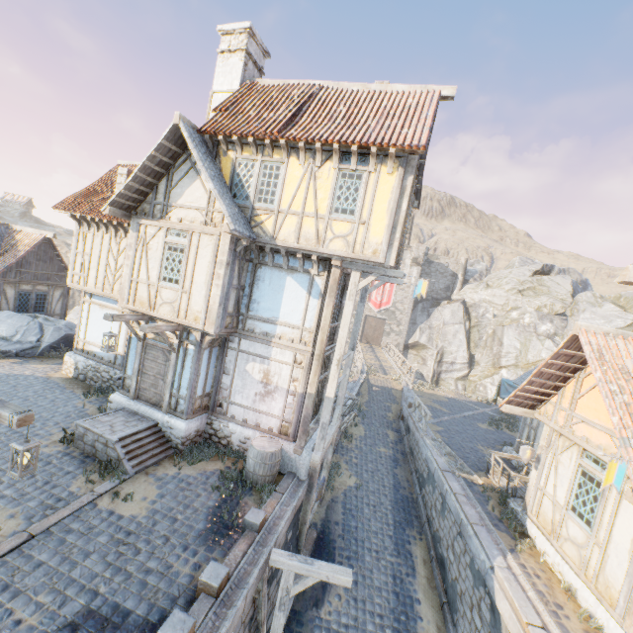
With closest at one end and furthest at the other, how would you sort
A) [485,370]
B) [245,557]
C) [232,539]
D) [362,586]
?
[245,557] → [232,539] → [362,586] → [485,370]

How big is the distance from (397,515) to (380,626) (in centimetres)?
417

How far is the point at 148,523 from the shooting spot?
23.3 feet

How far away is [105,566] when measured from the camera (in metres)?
5.96

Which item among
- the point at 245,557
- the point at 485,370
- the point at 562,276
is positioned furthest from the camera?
the point at 562,276

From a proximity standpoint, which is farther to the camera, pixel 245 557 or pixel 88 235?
pixel 88 235

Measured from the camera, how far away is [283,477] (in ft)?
32.3

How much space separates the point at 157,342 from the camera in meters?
10.5

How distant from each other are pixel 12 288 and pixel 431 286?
43854mm

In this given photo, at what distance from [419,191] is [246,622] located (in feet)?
44.9

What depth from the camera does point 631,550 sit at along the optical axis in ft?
21.6

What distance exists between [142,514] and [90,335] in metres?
9.55

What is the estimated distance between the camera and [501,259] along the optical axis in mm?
73688

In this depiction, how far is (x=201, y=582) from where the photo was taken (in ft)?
18.7

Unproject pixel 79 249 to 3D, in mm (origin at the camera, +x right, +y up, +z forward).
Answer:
(-9882, 2785, 13203)

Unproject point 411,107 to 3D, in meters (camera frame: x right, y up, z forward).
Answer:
(2.93, 6.43, 9.73)

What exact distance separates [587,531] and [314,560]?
6.67 m

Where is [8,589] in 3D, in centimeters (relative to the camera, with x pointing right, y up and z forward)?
(-510, -453, 524)

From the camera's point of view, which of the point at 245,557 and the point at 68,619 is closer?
the point at 68,619

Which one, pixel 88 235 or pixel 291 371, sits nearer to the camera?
pixel 291 371

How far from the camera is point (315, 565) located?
6770mm

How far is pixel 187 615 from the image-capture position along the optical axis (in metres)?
5.03

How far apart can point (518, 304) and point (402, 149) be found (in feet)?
127
